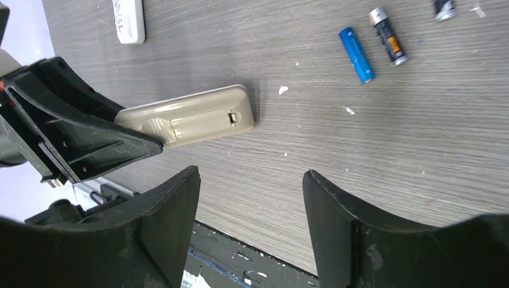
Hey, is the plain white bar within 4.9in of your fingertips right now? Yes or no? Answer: No.
